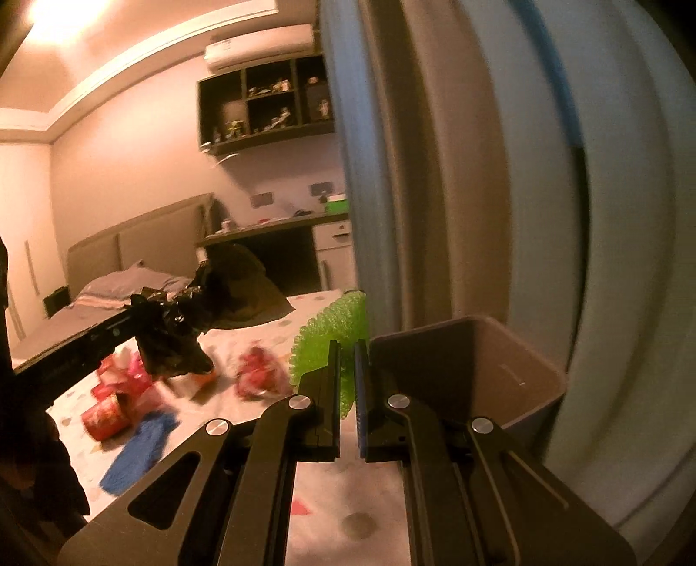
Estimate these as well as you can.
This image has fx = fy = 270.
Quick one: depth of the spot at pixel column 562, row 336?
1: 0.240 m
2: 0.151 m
1: 0.240 m

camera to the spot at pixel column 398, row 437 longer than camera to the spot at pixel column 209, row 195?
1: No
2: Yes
1: No

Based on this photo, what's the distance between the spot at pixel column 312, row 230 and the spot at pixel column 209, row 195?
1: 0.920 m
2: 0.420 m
1: 0.920 m

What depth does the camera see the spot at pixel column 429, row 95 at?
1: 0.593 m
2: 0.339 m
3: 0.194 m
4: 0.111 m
2: 0.339 m

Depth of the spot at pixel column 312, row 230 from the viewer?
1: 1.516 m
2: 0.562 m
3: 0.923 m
1: 1.516 m

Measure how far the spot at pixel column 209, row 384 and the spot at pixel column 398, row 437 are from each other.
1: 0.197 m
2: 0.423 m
2: 0.423 m

